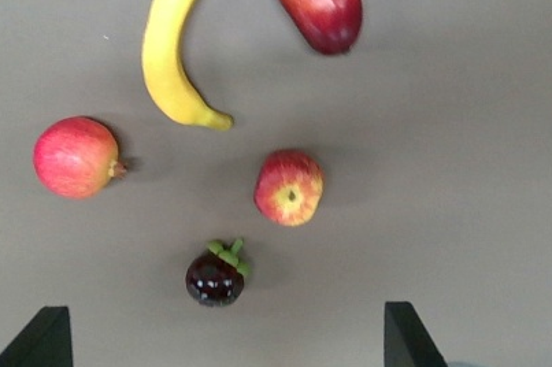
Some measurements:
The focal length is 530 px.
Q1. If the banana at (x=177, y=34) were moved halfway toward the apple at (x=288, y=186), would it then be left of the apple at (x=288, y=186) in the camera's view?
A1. Yes

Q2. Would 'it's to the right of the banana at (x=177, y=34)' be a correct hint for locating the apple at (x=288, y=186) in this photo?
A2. Yes

